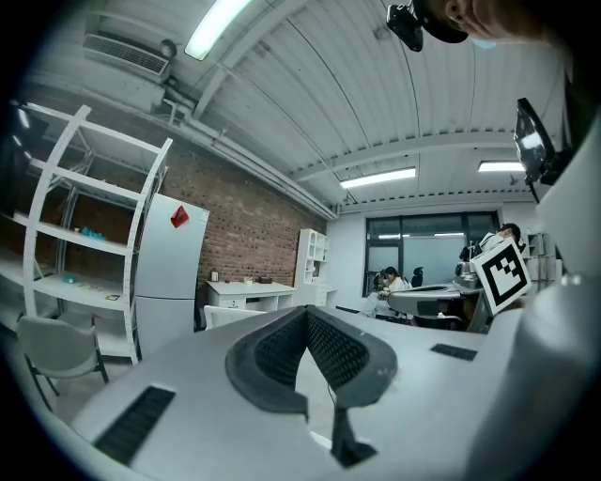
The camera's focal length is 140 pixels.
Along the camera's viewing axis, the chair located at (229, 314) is 0.65m out.
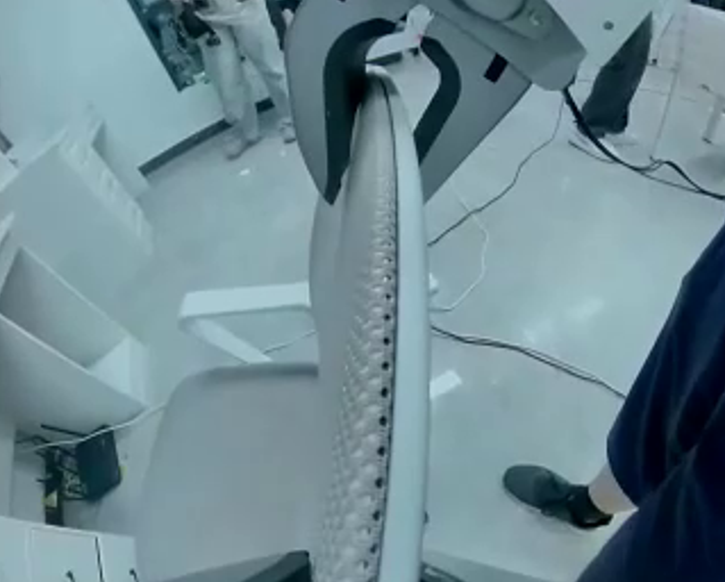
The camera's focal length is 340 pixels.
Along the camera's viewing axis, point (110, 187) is 1.53m out.
